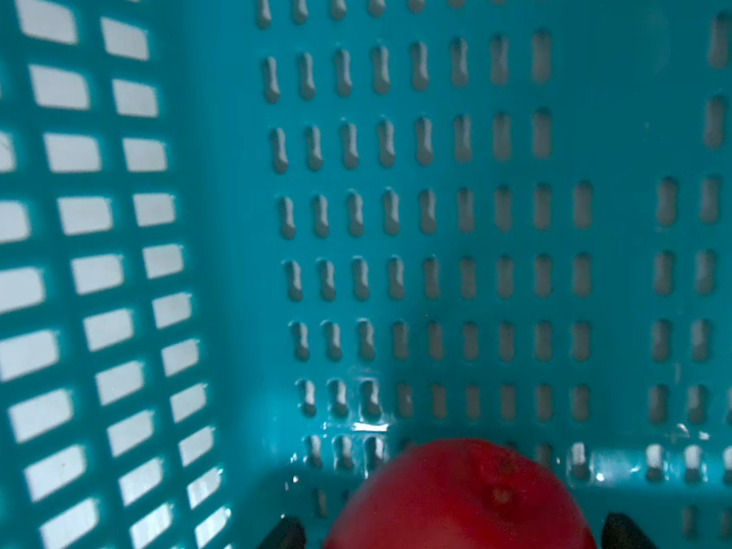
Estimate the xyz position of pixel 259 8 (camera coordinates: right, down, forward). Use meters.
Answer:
(-0.023, -0.057, 0.112)

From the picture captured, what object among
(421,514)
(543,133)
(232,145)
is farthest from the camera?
(232,145)

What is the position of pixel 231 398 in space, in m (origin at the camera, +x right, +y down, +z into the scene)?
(-0.033, 0.031, 0.127)

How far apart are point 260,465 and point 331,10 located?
4.34 inches

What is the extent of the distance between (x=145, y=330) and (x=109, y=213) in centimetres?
2.4

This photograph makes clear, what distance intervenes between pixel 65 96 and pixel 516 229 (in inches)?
3.57

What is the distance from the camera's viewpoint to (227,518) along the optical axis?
128 mm

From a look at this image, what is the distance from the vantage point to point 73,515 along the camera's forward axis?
9.7 cm

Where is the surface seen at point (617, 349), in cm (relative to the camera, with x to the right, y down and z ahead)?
(6.1, 1.7, 9.9)

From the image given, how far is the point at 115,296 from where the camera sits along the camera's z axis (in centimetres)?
10.4

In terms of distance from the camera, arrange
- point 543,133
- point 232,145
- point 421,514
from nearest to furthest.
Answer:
point 421,514, point 543,133, point 232,145

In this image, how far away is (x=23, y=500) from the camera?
91mm

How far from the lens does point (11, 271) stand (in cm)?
8.9

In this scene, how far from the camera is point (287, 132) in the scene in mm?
115

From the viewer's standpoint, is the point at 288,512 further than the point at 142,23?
Yes

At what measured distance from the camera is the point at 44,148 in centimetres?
9.2

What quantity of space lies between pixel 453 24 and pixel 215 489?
0.120 m

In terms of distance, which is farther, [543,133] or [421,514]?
[543,133]

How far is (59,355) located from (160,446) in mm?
30

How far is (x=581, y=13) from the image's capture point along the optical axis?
3.54 inches

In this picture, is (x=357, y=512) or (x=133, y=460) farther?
(x=133, y=460)

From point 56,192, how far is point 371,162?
0.059 meters

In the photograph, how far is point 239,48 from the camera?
11.3 cm
